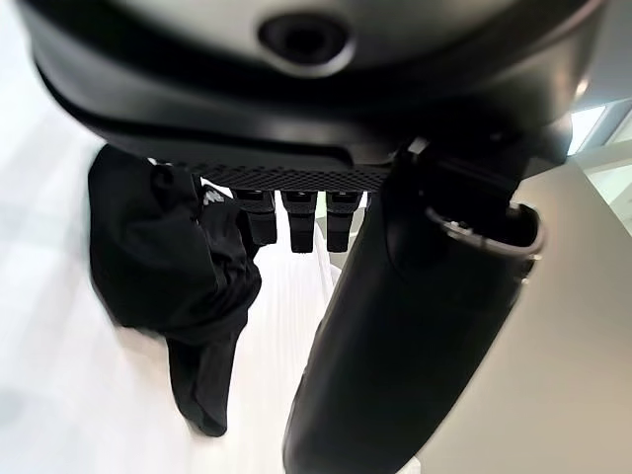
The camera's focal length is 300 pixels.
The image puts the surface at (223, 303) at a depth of 30.0 cm.
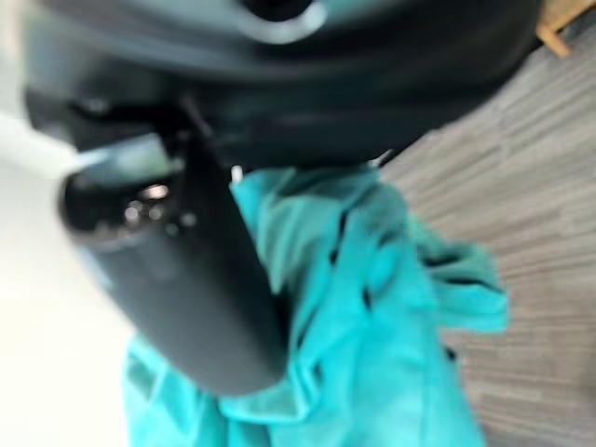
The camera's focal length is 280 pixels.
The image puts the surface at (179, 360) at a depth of 7.7 cm.
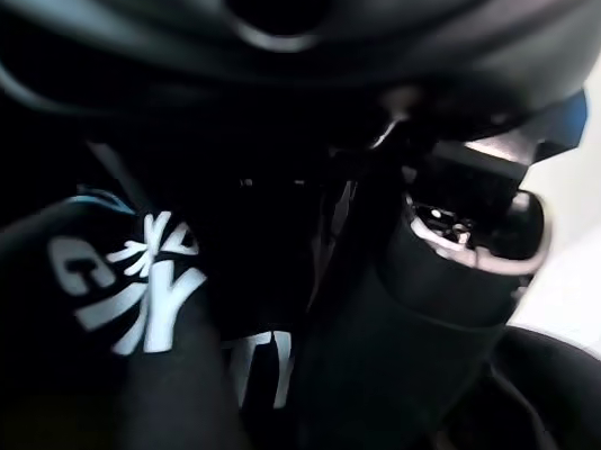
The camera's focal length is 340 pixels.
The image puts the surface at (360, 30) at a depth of 4.9 cm.
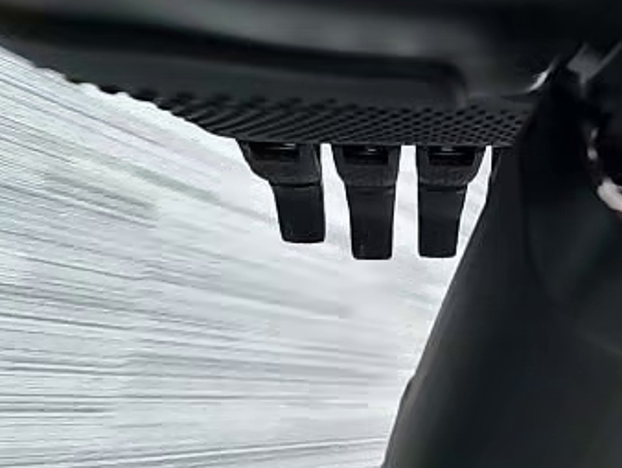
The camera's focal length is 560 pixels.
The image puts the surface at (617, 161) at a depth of 6.1 cm.
